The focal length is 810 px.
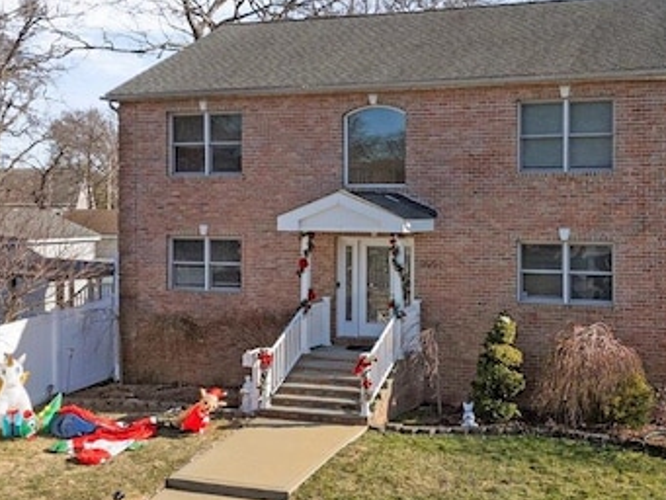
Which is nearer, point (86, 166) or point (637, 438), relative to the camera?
point (637, 438)

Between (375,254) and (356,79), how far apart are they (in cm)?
332

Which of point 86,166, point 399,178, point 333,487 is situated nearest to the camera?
point 333,487

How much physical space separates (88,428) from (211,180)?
558 cm

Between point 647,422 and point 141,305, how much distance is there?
1032 cm

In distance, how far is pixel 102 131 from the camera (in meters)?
60.2

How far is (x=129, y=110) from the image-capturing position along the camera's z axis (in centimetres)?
1753

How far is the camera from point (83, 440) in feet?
41.8

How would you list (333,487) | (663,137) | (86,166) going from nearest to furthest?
(333,487)
(663,137)
(86,166)

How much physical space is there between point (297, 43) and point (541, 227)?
7.44m

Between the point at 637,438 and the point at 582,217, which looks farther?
the point at 582,217

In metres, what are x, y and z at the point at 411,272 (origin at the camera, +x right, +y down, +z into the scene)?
(1.45, 0.41, 14.99)

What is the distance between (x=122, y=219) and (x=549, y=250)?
8848mm

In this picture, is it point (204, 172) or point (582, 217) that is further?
point (204, 172)

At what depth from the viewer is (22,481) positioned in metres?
11.6

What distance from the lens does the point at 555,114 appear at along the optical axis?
13.9m

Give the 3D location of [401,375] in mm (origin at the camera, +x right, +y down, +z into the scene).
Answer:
(1200, 2207, 14154)

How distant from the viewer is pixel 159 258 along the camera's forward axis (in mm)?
17216

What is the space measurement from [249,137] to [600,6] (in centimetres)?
759

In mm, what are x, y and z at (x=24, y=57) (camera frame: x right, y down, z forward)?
(-11600, -7292, 33295)

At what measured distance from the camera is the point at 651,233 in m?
12.9

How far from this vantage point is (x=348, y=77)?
616 inches

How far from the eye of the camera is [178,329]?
17.0 m
